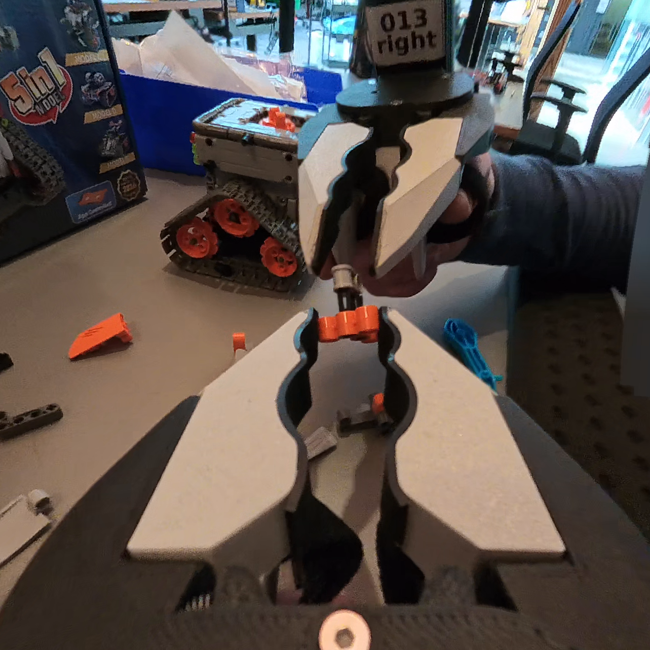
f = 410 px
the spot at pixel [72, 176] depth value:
39.5 centimeters
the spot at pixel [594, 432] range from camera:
24.1 centimeters
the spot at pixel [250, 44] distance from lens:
353.9 centimeters
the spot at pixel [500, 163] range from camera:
30.9 centimeters
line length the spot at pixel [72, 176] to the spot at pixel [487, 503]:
44.5 centimeters
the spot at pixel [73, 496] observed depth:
21.2 centimeters
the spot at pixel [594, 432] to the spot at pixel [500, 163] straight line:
20.3 centimeters
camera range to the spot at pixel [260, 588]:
5.5 centimeters
